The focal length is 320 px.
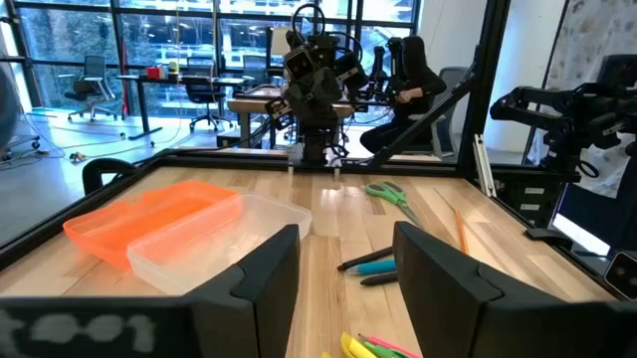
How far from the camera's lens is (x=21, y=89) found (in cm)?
378.6

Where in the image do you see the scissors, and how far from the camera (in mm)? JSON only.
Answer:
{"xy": [390, 195], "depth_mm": 637}

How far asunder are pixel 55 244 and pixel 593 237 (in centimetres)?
294.2

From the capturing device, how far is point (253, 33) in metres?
3.698

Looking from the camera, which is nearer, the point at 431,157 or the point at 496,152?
the point at 431,157

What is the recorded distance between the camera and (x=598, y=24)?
7.230 feet

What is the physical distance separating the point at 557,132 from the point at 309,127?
60.9 cm

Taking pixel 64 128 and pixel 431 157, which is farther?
pixel 64 128

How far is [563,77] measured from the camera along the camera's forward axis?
8.187 feet

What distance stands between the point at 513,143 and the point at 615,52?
1.373 meters

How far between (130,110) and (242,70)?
1539 millimetres

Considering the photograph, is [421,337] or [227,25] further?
[227,25]

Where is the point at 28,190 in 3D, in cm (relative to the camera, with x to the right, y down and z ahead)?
(-225.0, 5.9, 245.5)

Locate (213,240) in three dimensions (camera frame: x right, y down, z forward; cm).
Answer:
(-15.0, 8.0, 45.1)

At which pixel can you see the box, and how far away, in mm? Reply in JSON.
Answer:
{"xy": [190, 236], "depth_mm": 443}

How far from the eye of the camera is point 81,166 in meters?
2.991

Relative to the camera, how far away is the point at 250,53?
3746 millimetres

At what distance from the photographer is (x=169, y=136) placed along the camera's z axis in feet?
11.942

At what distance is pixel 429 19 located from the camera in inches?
128.46
